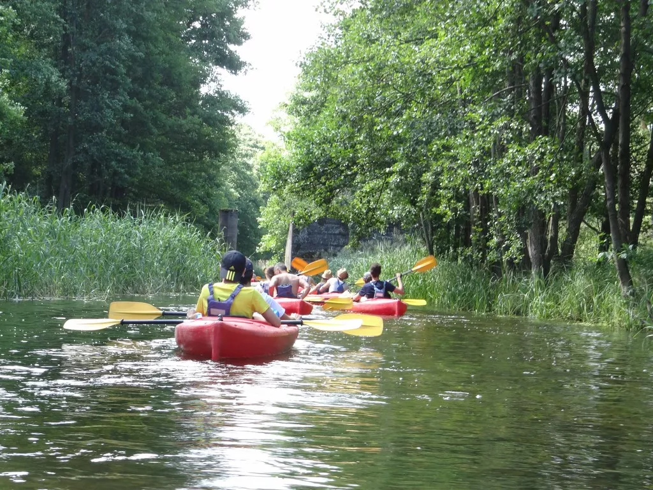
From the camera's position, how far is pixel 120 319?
9625 millimetres

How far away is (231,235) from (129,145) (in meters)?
8.47

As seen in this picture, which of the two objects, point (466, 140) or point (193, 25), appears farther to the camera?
point (193, 25)

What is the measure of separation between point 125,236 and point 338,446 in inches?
549

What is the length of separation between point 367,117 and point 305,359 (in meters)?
10.6

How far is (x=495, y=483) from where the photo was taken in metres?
3.94

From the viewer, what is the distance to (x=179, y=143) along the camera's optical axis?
3644 cm

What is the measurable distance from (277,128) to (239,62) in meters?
13.1

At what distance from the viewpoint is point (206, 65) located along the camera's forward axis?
3884 centimetres

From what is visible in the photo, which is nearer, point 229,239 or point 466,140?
point 466,140

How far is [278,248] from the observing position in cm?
4791

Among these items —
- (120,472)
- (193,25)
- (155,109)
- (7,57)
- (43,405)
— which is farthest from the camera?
(193,25)

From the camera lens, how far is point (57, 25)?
29.4 metres

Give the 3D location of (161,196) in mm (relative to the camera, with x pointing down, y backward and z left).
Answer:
(-2017, -36781, 6934)

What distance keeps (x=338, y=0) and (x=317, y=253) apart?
15.6 m

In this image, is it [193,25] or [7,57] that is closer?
[7,57]

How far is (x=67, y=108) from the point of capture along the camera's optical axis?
101 ft

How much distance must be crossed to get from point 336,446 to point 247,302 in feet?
12.9

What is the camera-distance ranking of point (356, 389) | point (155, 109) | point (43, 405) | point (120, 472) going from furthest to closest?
point (155, 109) > point (356, 389) > point (43, 405) > point (120, 472)

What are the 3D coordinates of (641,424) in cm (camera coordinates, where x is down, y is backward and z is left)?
(114, -559, -200)

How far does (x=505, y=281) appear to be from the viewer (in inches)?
692

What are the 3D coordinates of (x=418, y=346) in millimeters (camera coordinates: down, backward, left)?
(1192, -10289, -1073)

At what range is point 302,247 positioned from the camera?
1473 inches
